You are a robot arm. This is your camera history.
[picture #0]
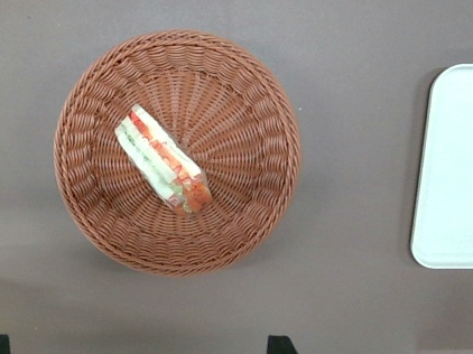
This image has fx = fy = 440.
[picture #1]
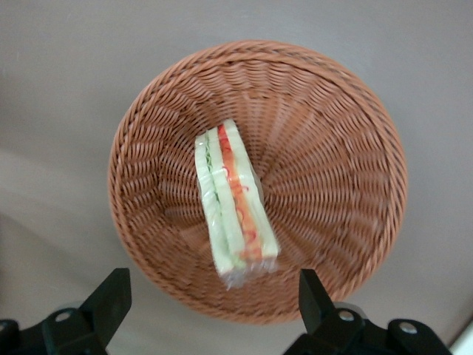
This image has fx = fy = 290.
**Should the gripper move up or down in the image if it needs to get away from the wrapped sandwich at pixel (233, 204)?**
down

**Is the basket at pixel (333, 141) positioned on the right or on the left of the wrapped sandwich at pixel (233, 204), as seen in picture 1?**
right

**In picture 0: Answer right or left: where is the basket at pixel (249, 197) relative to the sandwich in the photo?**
right

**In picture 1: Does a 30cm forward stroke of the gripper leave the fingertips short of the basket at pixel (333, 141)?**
nope

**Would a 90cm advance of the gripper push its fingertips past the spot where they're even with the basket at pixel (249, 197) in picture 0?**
yep

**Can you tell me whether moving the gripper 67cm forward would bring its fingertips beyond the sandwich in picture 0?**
yep

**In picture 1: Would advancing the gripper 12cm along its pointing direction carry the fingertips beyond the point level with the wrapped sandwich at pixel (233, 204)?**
yep

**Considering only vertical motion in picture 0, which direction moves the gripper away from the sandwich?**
down

